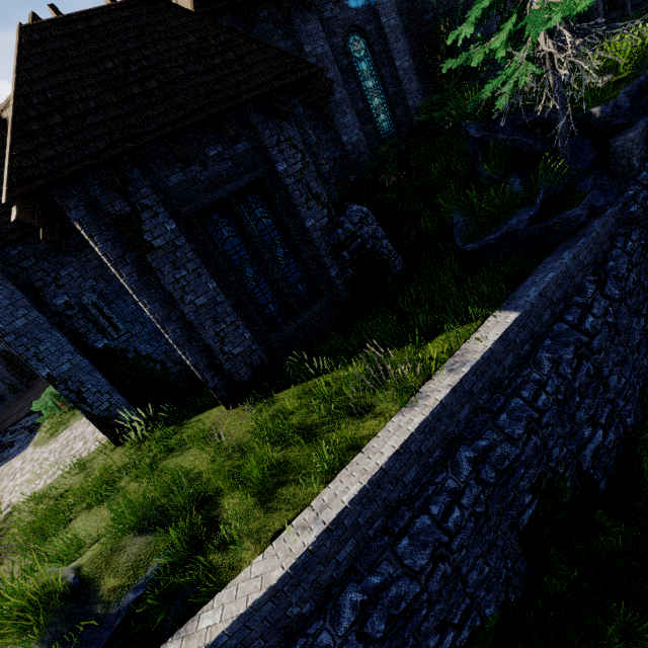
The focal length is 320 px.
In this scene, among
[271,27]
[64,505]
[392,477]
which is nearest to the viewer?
[392,477]

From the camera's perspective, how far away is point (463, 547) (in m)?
5.16

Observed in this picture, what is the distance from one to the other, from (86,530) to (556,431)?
9.49m

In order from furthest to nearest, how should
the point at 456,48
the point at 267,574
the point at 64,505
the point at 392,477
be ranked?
the point at 456,48
the point at 64,505
the point at 392,477
the point at 267,574

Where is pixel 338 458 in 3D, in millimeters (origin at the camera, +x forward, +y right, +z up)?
(5590, 253, -2315)

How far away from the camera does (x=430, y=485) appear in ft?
17.7

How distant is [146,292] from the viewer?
7.04 meters

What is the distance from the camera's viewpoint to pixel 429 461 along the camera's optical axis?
5512mm

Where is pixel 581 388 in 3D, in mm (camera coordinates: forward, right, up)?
(6641, 5281, -1318)

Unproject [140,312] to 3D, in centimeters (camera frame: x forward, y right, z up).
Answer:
(966, -548, 35)

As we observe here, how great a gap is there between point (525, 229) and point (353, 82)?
907 centimetres

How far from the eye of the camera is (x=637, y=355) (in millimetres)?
7707

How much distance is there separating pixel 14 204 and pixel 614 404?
41.0ft

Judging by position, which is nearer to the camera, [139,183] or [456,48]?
[139,183]

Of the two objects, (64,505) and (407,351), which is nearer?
(407,351)

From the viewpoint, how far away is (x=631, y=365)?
7.53 m

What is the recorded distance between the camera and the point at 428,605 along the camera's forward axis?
16.2 feet

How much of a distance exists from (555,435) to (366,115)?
12551mm

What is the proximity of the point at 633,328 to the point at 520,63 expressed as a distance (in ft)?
21.9

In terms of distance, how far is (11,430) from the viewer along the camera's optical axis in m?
17.4

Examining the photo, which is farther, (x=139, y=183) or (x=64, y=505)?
(x=64, y=505)

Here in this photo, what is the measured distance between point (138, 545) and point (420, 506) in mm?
4656

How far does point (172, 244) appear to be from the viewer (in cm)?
700
